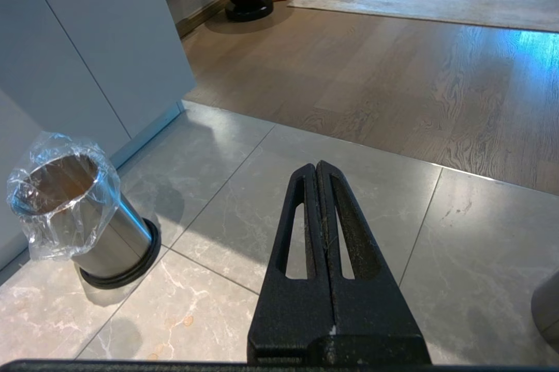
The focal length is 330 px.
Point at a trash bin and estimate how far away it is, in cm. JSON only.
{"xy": [84, 226], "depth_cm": 69.2}
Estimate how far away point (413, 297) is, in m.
0.74
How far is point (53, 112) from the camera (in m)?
0.87
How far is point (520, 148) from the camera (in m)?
1.00
